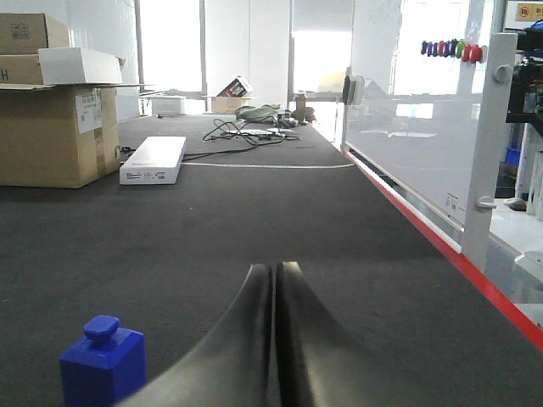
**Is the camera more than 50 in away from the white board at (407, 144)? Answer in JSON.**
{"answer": false}

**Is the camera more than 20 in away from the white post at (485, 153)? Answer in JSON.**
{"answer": true}

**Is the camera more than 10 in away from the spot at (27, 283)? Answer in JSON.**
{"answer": true}

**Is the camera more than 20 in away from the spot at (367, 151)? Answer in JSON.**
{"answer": true}

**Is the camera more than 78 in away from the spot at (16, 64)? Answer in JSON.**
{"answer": false}

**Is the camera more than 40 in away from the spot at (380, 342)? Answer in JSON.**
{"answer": false}

